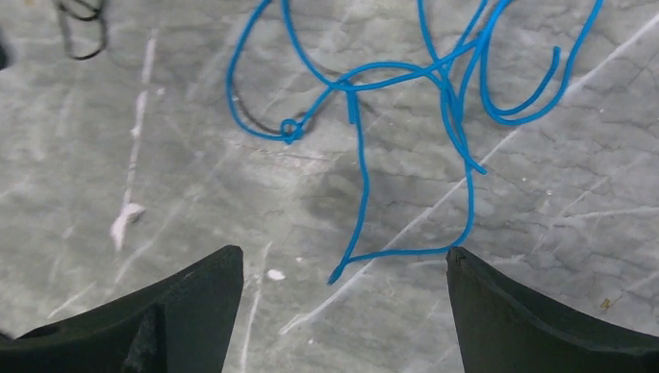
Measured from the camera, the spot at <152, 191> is 8.2 in away.
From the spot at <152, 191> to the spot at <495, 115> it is 6.3 in.
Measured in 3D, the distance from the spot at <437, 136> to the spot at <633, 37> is 2.8 in.
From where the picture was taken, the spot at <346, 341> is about 7.7 in away.
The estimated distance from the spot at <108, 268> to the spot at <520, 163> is 8.4 in.
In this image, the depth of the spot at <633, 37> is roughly 5.1 in.
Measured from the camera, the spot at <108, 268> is 9.1 in away.
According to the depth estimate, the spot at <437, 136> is 6.2 in from the camera.
